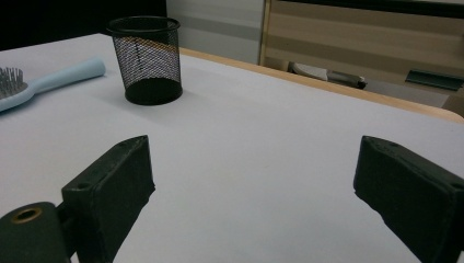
To wedge a folded napkin into the gap between the light blue plastic hairbrush and the handle, which side of the light blue plastic hairbrush should it go against, from the camera's view: left or right?
right
To tow the light blue plastic hairbrush closer to the centre of the photo, which side of it should the rope be tied to, left or right?
right
Suppose the picture is drawn on a screen starting at its bottom row. Which shows up first, the light blue plastic hairbrush or the cup?
the light blue plastic hairbrush
